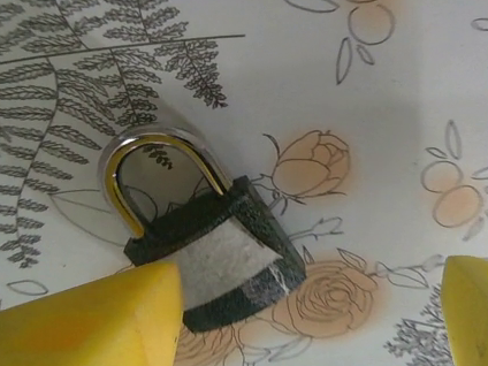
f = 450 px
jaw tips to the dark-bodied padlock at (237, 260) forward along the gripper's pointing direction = 5 mm
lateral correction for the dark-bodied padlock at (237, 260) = left
